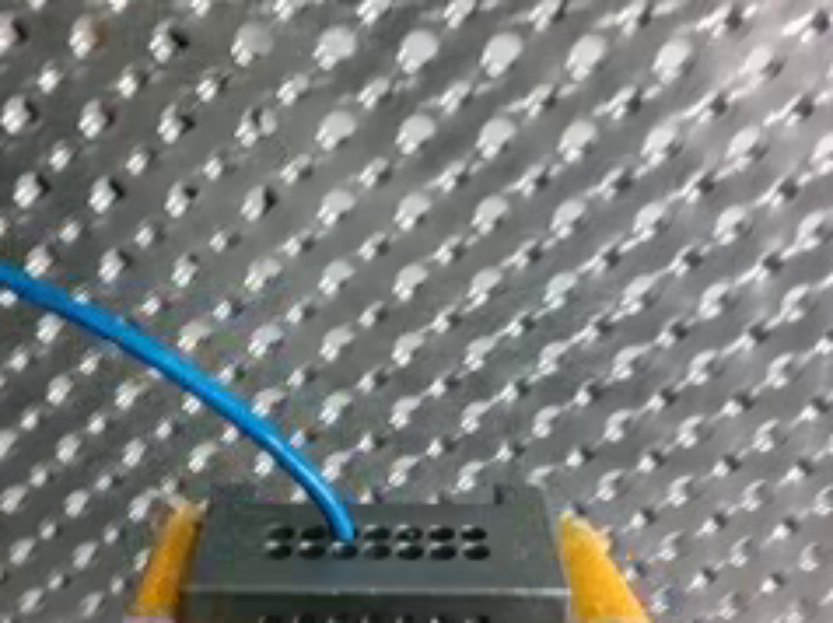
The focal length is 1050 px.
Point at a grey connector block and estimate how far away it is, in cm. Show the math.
Pixel: (446, 586)
Endpoints: (190, 573), (561, 573)
Apparent span = 561 - 190 = 371 px
Physical span ≈ 4.1 cm
Depth = focal length × physical span / apparent span = 1050 × 4.1 / 371 = 11.6 cm
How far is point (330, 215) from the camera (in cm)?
27.5
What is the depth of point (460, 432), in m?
0.301
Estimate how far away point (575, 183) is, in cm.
26.5
